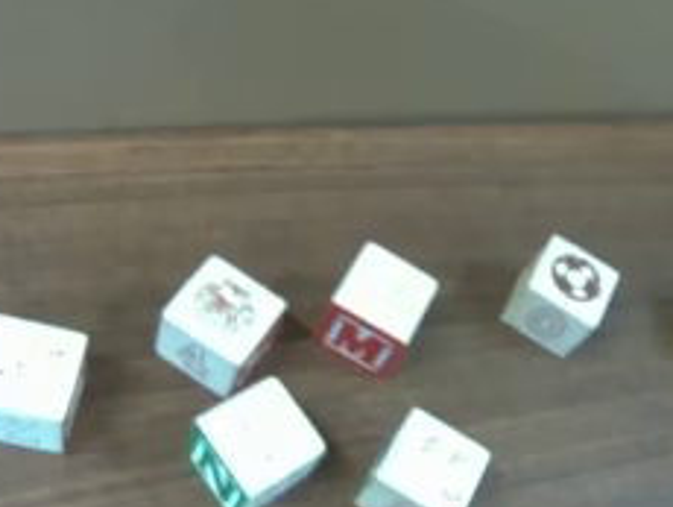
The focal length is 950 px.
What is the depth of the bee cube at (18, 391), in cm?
30.1
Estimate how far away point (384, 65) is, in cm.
38.6
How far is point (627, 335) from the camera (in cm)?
40.6
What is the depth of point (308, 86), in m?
0.38
